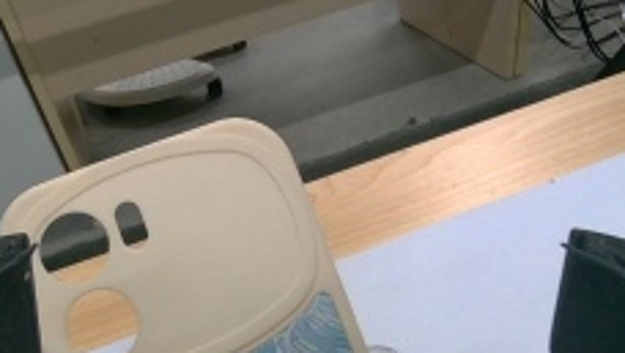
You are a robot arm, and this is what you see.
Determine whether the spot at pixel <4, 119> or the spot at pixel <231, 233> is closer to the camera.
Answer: The spot at pixel <231, 233>.
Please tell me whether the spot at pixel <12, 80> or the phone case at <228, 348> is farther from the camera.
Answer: The spot at pixel <12, 80>.
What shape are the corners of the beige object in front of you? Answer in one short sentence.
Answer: Its visible corners are rounded.
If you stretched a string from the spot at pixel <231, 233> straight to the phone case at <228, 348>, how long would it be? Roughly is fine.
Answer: 3 cm.
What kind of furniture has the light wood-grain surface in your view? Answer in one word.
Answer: Desk
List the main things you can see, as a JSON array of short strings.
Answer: ["beige phone case", "wood-grain desk", "white sheet", "grey footrest", "black cables", "dark gripper fingers"]
